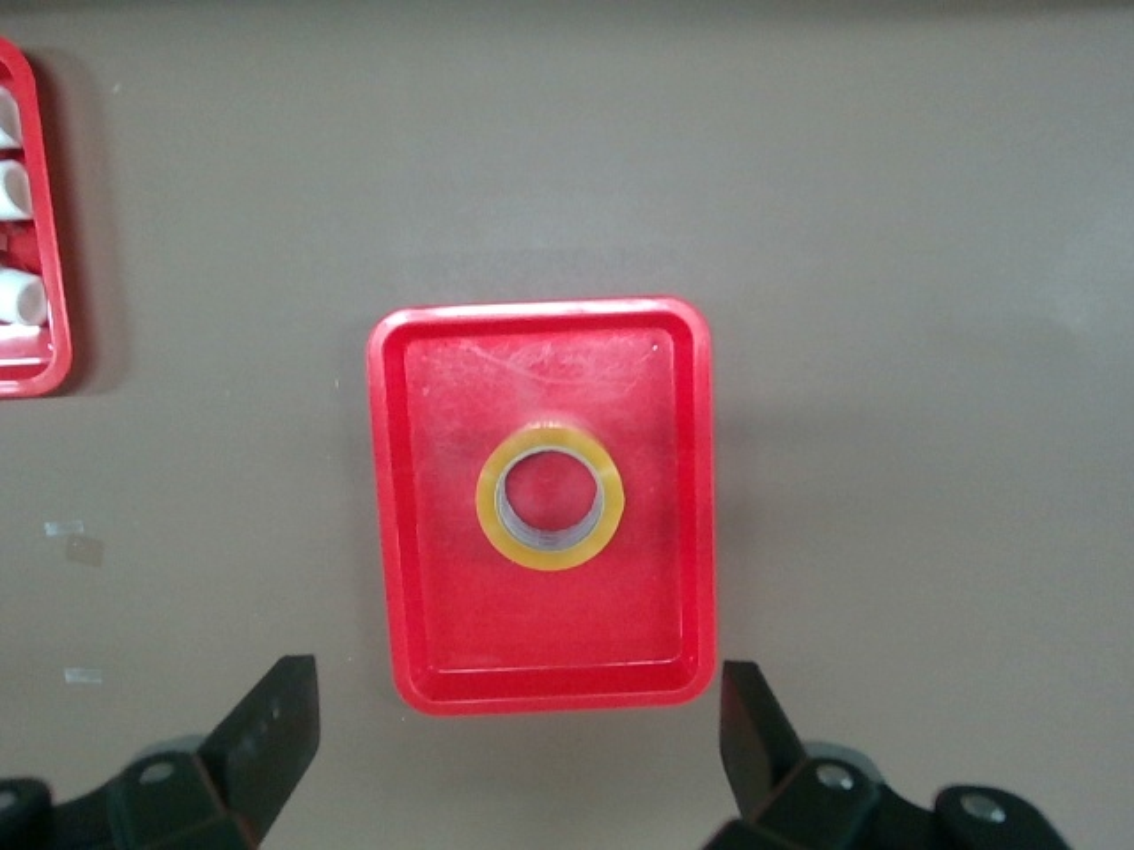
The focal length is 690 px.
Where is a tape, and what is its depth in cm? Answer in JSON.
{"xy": [550, 549], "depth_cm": 52.1}
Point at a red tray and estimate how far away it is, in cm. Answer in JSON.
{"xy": [505, 624], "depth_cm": 58.2}
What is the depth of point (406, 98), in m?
0.528
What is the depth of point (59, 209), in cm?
53.3
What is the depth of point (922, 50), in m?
0.527
